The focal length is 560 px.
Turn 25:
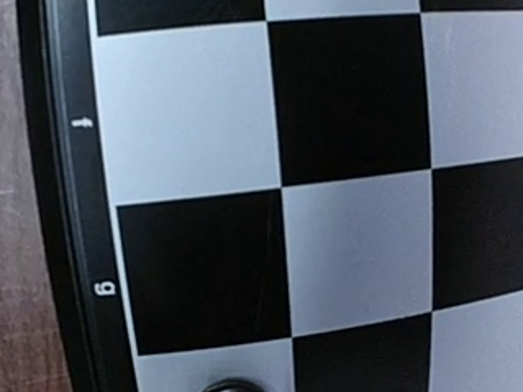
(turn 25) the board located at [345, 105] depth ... 0.105m
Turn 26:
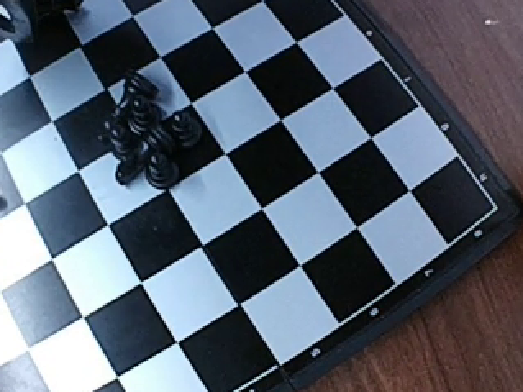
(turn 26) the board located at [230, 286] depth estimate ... 0.247m
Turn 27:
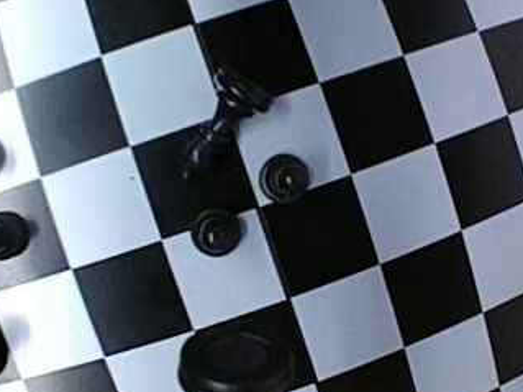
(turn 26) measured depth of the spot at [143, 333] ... 0.240m
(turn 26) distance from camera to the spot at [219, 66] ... 0.275m
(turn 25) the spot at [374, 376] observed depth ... 0.118m
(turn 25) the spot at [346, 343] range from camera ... 0.115m
